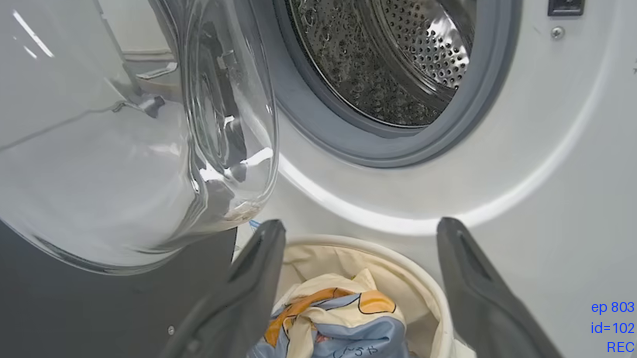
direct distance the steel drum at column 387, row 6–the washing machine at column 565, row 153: 0.51 m.
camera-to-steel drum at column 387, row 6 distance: 0.68 m.
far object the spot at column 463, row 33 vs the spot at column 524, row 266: The spot at column 463, row 33.
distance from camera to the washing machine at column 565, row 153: 0.27 m.
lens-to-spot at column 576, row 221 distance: 0.29 m.
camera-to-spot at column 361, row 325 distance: 0.38 m.
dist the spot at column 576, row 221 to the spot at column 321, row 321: 0.25 m.
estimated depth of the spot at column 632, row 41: 0.21 m.
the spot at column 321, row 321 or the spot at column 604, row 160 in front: The spot at column 604, row 160.
